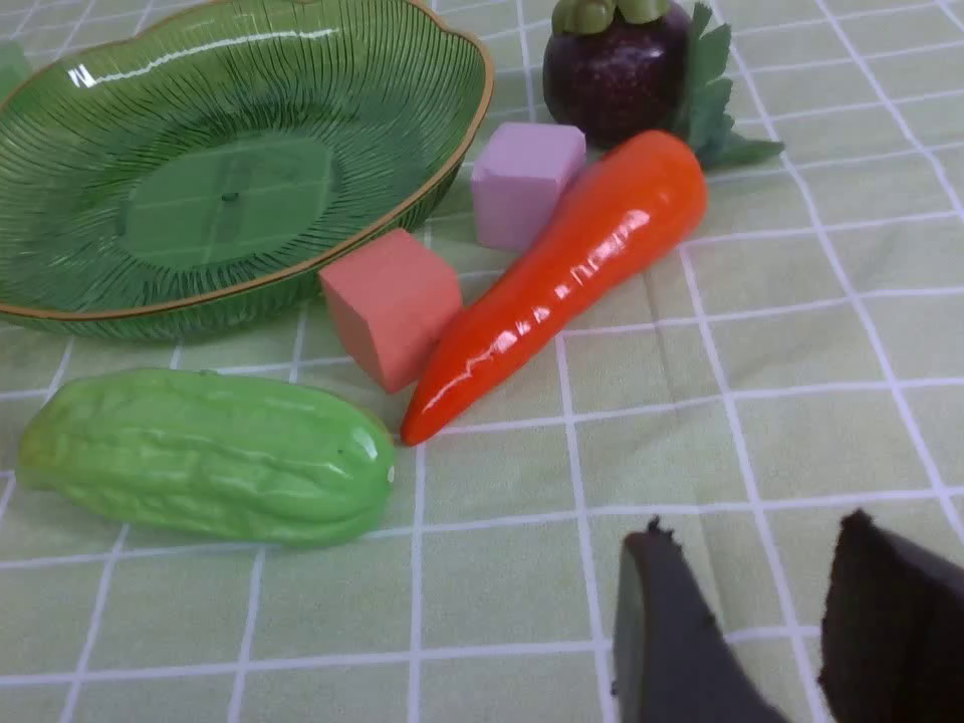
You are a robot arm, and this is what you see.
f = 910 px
From the image, the width of the gourd is estimated at 0.047 m.
Looking through the camera, the gourd is about 0.252 m away.
